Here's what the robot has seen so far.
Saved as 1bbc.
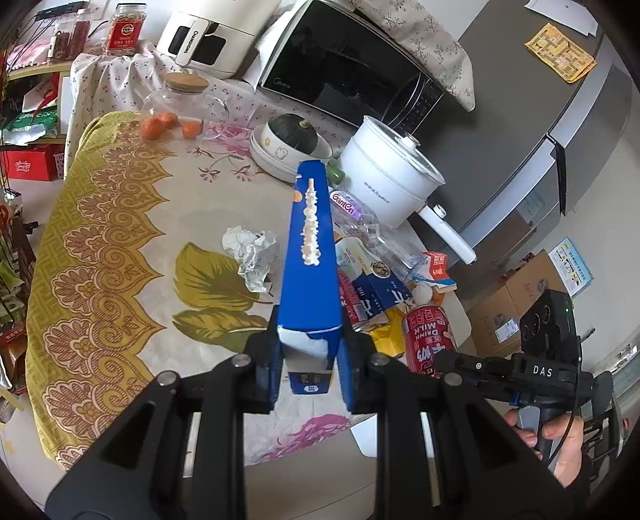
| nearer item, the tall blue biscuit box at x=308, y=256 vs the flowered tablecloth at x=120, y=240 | the tall blue biscuit box |
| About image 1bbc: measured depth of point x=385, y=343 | 0.286 m |
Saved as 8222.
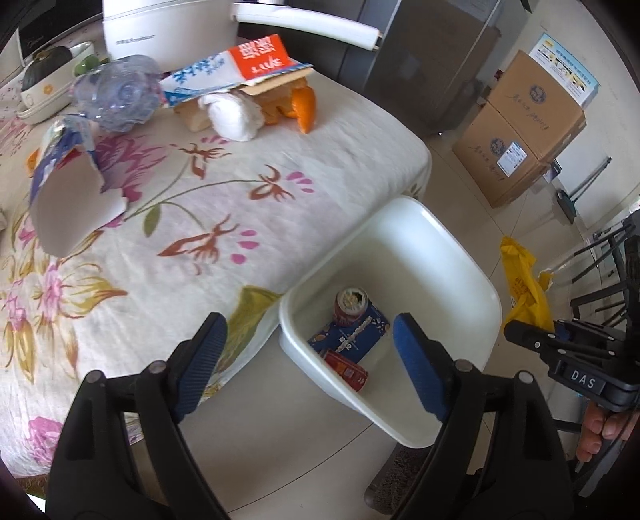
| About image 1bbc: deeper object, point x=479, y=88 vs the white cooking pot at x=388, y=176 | point x=479, y=88 |
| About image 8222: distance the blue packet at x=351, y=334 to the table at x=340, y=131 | 0.341 m |
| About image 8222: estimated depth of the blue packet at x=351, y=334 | 0.427 m |
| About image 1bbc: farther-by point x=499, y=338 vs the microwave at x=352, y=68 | 0.476 m |
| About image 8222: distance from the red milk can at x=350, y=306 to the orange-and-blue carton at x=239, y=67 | 0.379 m |
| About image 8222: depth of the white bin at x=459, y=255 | 0.266 m |
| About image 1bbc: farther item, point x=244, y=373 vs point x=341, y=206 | point x=341, y=206 |
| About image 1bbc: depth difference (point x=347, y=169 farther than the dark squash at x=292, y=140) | 0.080 m |
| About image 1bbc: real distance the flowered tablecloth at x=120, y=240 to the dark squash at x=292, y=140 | 0.326 m |
